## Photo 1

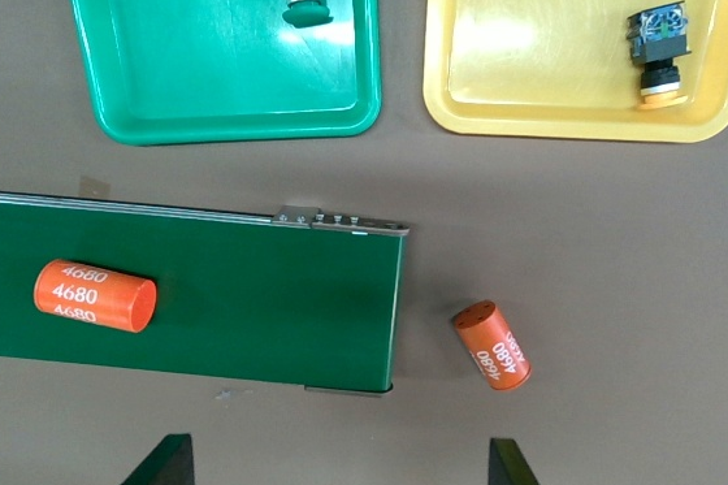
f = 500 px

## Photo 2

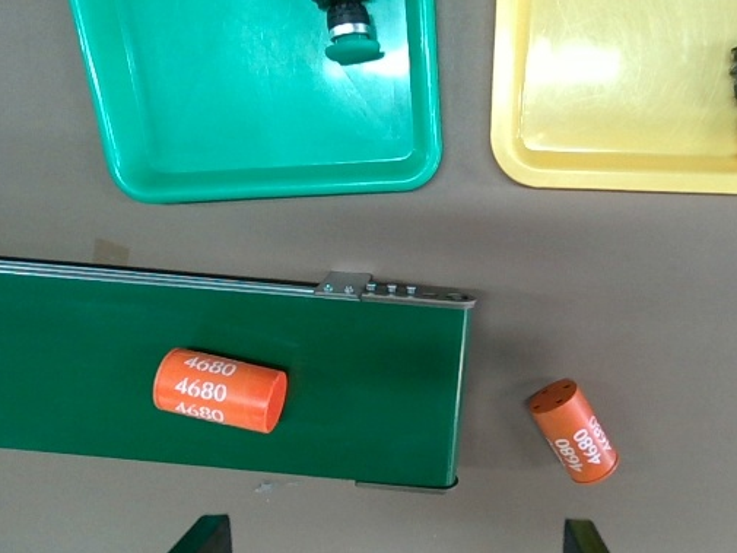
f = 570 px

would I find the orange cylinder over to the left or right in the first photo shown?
left
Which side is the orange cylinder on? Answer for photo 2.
left
